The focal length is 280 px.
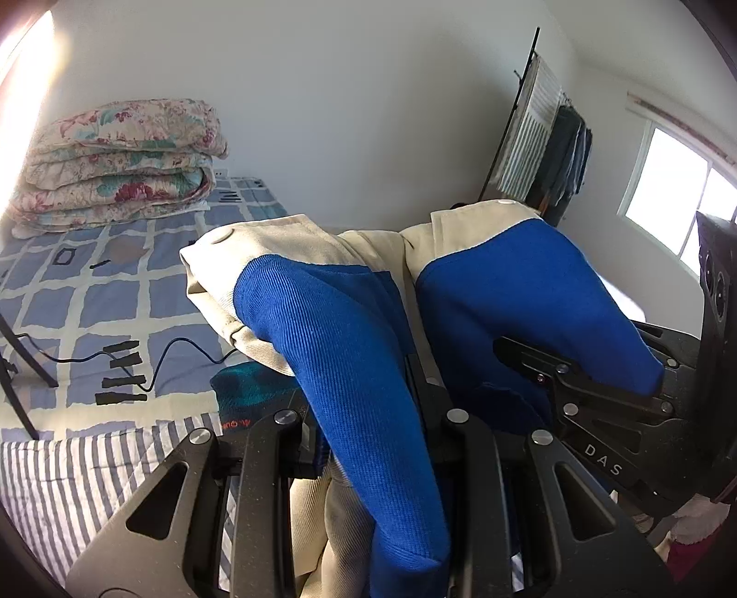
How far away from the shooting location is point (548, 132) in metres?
1.519

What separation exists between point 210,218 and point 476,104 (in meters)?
1.786

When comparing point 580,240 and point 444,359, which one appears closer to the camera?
point 444,359

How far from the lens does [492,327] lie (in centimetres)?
15.2

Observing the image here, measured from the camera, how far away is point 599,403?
0.083m

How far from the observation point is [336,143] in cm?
129.0

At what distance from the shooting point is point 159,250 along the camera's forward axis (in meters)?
0.504

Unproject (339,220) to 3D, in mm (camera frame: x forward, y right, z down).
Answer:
(1600, -169, -420)

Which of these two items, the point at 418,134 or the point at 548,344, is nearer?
the point at 548,344

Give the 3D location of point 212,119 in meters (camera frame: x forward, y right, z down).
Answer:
(0.587, -0.433, -0.480)

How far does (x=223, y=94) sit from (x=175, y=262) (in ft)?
2.884

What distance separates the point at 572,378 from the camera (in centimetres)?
9.7

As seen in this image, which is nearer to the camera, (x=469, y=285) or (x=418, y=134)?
(x=469, y=285)

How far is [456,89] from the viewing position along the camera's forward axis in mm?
1369

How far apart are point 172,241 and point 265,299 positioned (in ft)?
2.108

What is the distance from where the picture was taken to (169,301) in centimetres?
40.2

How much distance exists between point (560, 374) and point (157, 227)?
2.719 ft

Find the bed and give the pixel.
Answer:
(92, 295)
